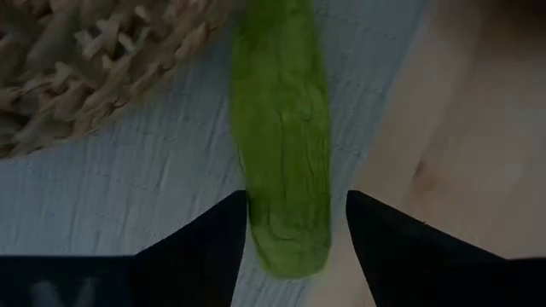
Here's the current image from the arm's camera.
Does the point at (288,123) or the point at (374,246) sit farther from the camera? point at (288,123)
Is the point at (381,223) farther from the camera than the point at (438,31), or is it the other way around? point at (438,31)
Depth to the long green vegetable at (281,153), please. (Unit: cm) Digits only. 11.1
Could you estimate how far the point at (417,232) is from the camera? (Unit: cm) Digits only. 7.0
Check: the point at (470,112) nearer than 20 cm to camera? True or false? True.
